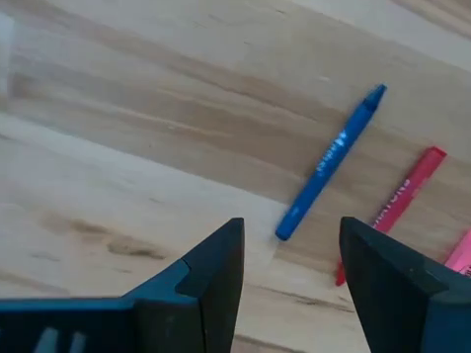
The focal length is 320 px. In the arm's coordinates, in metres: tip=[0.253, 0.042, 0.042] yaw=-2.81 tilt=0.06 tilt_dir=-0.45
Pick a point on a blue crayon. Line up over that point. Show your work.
Blue crayon: pixel (329, 164)
Where the gripper would land: (292, 180)
Offset right in the picture ≈ 0.018 m
Offset up in the picture ≈ 0.010 m
Picture right, in the arm's axes = (cos(yaw), sin(yaw)) = (cos(-2.81), sin(-2.81)) = (-0.946, -0.326)
Picture up, in the arm's axes = (-sin(yaw), cos(yaw)) = (0.326, -0.946)
Move = offset right × picture right + offset up × picture up = 0.018 × (-0.946, -0.326) + 0.010 × (0.326, -0.946) = (-0.014, -0.015) m
Goal = tip + move = (0.253, 0.042) + (-0.014, -0.015) = (0.239, 0.027) m
Distance to move = √((-0.014)² + (-0.015)²) = 0.021 m
Lined up to begin with (within 0.02 m)? 0.021 ≥ 0.02, so no
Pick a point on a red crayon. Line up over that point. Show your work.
Red crayon: pixel (433, 155)
Where the gripper would land: (292, 180)
Offset right in the picture ≈ 0.067 m
Offset up in the picture ≈ 0.014 m
Picture right, in the arm's axes = (cos(yaw), sin(yaw)) = (cos(-2.81), sin(-2.81)) = (-0.946, -0.326)
Picture up, in the arm's axes = (-sin(yaw), cos(yaw)) = (0.326, -0.946)
Move = offset right × picture right + offset up × picture up = 0.067 × (-0.946, -0.326) + 0.014 × (0.326, -0.946) = (-0.059, -0.035) m
Goal = tip + move = (0.253, 0.042) + (-0.059, -0.035) = (0.194, 0.007) m
Distance to move = √((-0.059)² + (-0.035)²) = 0.069 m
Lined up to begin with (within 0.02 m)? 0.069 ≥ 0.02, so no
